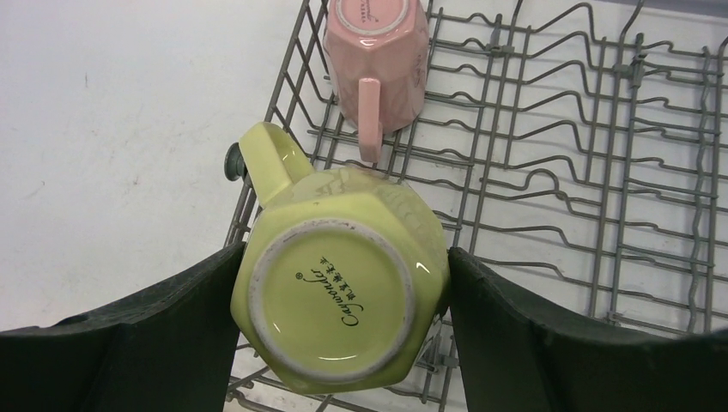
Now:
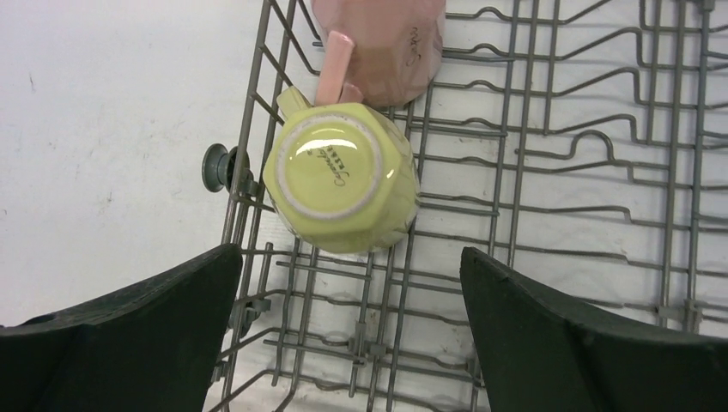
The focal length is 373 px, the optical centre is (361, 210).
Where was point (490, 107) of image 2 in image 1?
[462, 142]
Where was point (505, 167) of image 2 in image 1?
[470, 191]
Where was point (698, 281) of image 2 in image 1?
[619, 298]
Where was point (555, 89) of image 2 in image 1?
[516, 133]
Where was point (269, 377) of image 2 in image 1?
[252, 350]
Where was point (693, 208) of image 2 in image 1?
[618, 239]
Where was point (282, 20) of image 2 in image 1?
[302, 55]
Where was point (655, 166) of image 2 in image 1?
[591, 203]
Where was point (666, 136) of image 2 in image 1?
[600, 179]
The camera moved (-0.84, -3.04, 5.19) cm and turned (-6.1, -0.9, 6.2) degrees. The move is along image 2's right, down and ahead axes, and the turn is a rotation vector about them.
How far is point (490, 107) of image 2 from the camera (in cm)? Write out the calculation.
Same point in image 1: (462, 142)
Lens distortion: small
Corrected for the turn = (462, 142) rotated by (6.1, 0.9, -6.2) degrees = (461, 88)
Parallax in x = 461 - 490 = -29 px
Pixels from centre = 461 - 361 = 100 px
Depth = (focal length * move right - pixels from centre * move ahead) / parallax = (373 * (-0.84) - 100 * 5.19) / (-29) = (-313.32 - 519) / (-29) = -832.32 / (-29) = 28.7 cm
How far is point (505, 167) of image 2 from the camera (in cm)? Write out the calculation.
Same point in image 1: (470, 191)
Lens distortion: small
Corrected for the turn = (470, 191) rotated by (6.1, 0.9, -6.2) degrees = (473, 138)
Parallax in x = 473 - 505 = -32 px
Pixels from centre = 473 - 361 = 112 px
Depth = (focal length * move right - pixels from centre * move ahead) / parallax = (373 * (-0.84) - 112 * 5.19) / (-32) = (-313.32 - 581.28) / (-32) = -894.6 / (-32) = 28.0 cm
